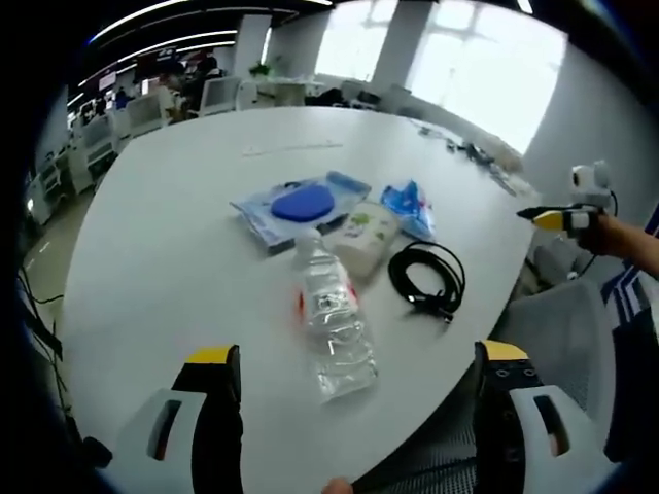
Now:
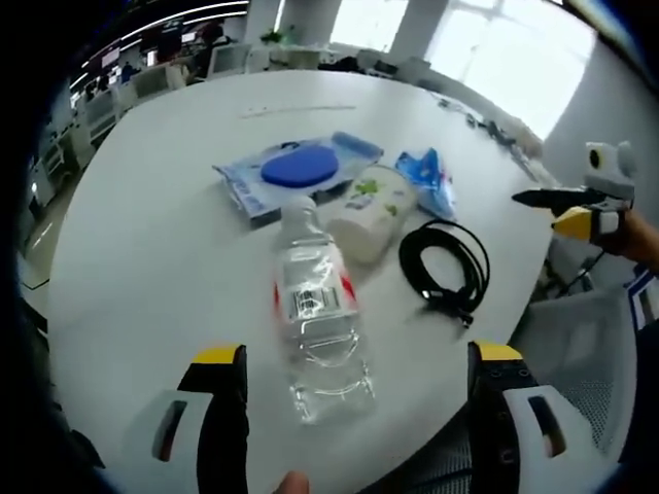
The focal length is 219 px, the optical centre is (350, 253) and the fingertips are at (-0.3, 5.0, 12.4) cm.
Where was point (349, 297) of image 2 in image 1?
[355, 299]
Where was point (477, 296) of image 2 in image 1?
[456, 299]
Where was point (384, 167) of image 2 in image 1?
[372, 202]
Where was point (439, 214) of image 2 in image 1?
[419, 237]
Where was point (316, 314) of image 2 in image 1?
[333, 309]
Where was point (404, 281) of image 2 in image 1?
[393, 290]
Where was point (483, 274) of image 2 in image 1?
[460, 281]
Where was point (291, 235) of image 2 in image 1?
[306, 257]
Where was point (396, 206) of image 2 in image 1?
[384, 233]
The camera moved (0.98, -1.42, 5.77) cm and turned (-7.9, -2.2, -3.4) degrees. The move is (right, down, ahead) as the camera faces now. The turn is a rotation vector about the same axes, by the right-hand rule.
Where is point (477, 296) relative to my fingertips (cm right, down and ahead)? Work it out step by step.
Match in image 1: (456, 299)
Lens distortion: large, but it mostly cancels out here
Corrected for the turn = (456, 299) rotated by (7.9, 2.2, 3.4) degrees = (462, 275)
Shift in y = 275 - 296 = -21 px
Pixels from centre = 275 - 253 = 22 px
Depth = (focal length × move down - pixels from centre × move ahead) / shift = (219 × (-1.42) - 22 × 5.77) / (-21) = (-310.98 - 126.94) / (-21) = -437.92 / (-21) = 20.9 cm
Right of the camera ≈ 14.0 cm
Down from the camera ≈ 4.7 cm
Offset = (right, down, depth) - fingertips = (14.0, 4.7, 20.9) - (-0.3, 5.0, 12.4) = (14.3, -0.3, 8.5) cm
Would the fingertips close on that exact spot? no
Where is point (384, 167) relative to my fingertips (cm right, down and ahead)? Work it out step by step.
Match in image 1: (372, 202)
Lens distortion: small
Corrected for the turn = (372, 202) rotated by (7.9, 2.2, 3.4) degrees = (386, 170)
Shift in y = 170 - 167 = 3 px, too small to triangulate
Estimated depth ≈ 20.8 cm
Right of the camera ≈ 3.5 cm
Down from the camera ≈ -8.8 cm
Offset = (right, down, depth) - fingertips = (3.5, -8.8, 20.8) - (-0.3, 5.0, 12.4) = (3.8, -13.8, 8.4) cm
Would the fingertips close on that exact spot? no
